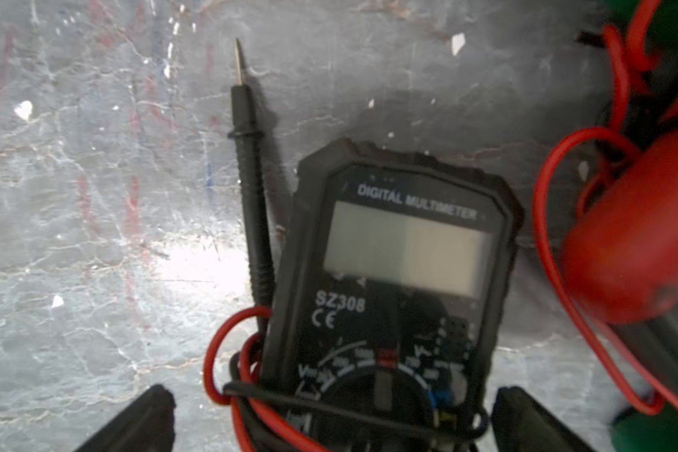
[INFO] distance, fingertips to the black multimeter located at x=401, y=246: 1.8 inches
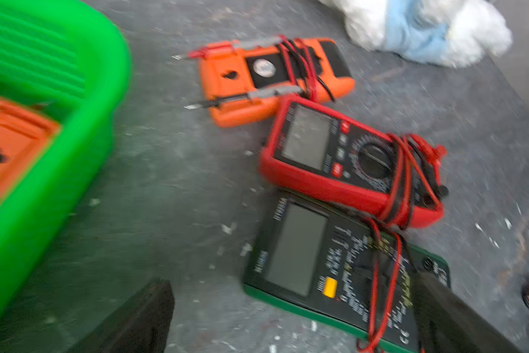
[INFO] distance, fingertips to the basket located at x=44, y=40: 9.7 inches
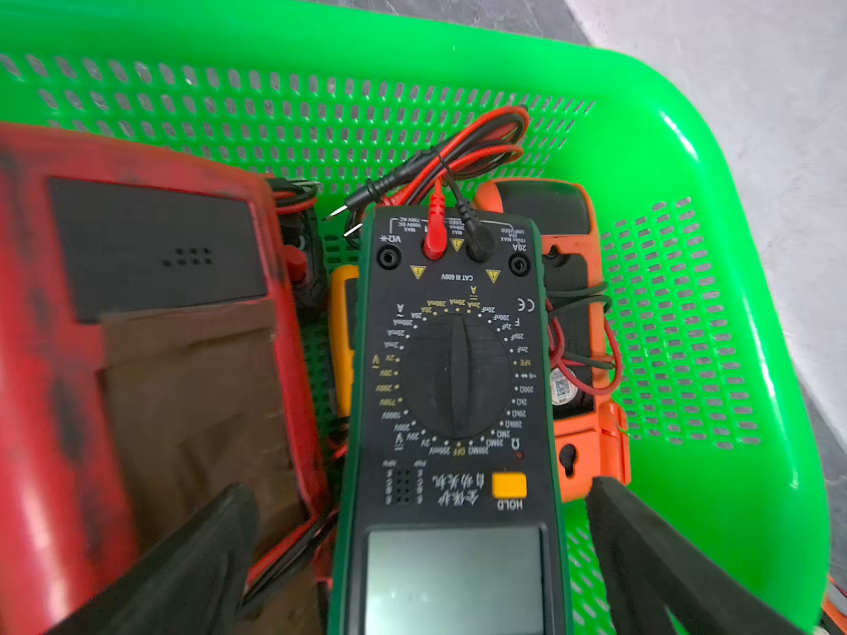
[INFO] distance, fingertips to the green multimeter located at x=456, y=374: 2.0 inches
